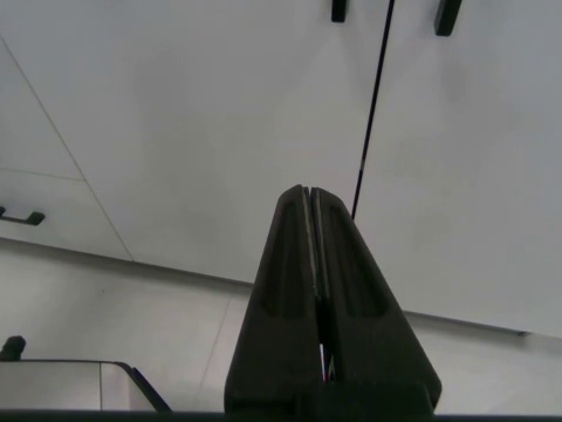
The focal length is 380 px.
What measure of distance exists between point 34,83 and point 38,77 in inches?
0.49

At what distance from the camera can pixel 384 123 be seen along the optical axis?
0.420 meters

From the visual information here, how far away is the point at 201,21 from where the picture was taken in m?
0.361

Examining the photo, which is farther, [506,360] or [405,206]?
[506,360]

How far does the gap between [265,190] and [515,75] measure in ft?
1.036

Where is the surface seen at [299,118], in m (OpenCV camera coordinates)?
(0.021, -0.104, 0.431)

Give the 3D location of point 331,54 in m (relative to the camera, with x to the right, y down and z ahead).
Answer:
(0.049, -0.150, 0.367)

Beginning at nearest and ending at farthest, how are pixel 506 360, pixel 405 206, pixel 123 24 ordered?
pixel 123 24 → pixel 405 206 → pixel 506 360

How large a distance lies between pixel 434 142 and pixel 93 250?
2.145 feet

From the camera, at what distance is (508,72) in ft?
1.158

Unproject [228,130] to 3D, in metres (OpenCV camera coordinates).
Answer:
(-0.062, -0.096, 0.459)

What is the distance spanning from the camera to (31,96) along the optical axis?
471 millimetres

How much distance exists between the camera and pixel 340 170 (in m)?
0.482

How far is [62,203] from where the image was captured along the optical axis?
644 mm

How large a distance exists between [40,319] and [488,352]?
35.22 inches

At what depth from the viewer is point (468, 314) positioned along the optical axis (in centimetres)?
70.8

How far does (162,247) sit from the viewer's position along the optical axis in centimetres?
69.9

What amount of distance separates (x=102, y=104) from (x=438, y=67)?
14.90 inches

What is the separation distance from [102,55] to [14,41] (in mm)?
100

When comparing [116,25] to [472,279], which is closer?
[116,25]

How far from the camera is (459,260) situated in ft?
1.938

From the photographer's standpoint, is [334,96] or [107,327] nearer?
[334,96]

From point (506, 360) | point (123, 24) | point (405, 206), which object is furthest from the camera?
point (506, 360)
